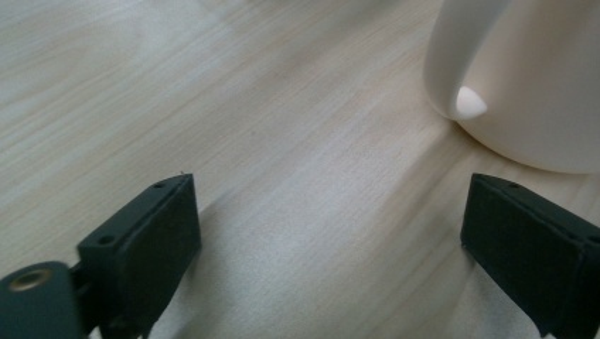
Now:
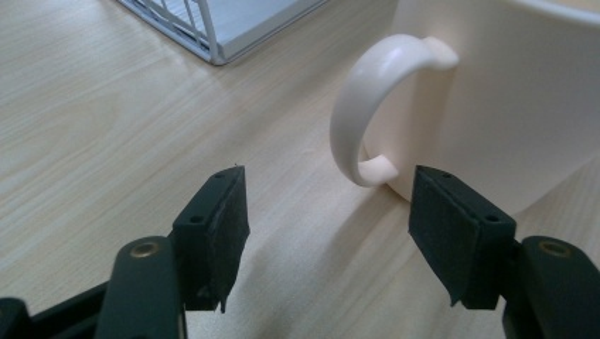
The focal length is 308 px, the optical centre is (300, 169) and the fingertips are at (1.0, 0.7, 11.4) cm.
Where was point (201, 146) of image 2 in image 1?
[239, 76]
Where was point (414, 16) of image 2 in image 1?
out of view
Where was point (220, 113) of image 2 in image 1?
[259, 42]
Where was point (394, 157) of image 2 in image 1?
[483, 91]
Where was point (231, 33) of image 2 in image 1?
out of view
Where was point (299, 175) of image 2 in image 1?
[353, 114]
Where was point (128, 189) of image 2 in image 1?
[154, 120]
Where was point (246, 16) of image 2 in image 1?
out of view
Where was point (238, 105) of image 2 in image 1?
[280, 34]
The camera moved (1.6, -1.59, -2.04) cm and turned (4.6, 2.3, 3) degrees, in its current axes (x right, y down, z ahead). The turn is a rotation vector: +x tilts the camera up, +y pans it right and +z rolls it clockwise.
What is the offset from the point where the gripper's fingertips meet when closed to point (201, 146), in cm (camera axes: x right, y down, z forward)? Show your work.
Same point in image 1: (239, 76)
Lens distortion: small
Without the rotation = (239, 76) rotated by (-4.6, -2.3, -3) degrees = (223, 105)
Disparity in y = 105 - 146 = -41 px
Pixels from centre = 105 - 169 = -64 px
Depth = (focal length * move down - pixels from centre * move ahead) / disparity = (308 * (-1.59) - (-64) * (-2.04)) / (-41) = (-489.72 - 130.56) / (-41) = -620.28 / (-41) = 15.1 cm
Right of the camera = (x - centre x) * depth / focal length = (201 - 300) * 15.1 / 308 = -4.9 cm
Down from the camera = (y - centre y) * depth / focal length = (146 - 169) * 15.1 / 308 = -1.1 cm
Offset = (right, down, depth) - fingertips = (-4.9, -1.1, 15.1) - (1.0, 0.7, 11.4) = (-5.9, -1.8, 3.7) cm
Is that point where the fingertips would close? no
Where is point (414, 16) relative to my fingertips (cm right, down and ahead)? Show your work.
Same point in image 1: out of view, so can't triangulate
Depth by eye ≈ 8.3 cm
Right of the camera = (x - centre x) * depth / focal length = (414 - 300) * 8.3 / 308 = 3.1 cm
Down from the camera = (y - centre y) * depth / focal length = (16 - 169) * 8.3 / 308 = -4.1 cm
Offset = (right, down, depth) - fingertips = (3.1, -4.1, 8.3) - (1.0, 0.7, 11.4) = (2.1, -4.8, -3.1) cm
Is that point where the fingertips would close? no
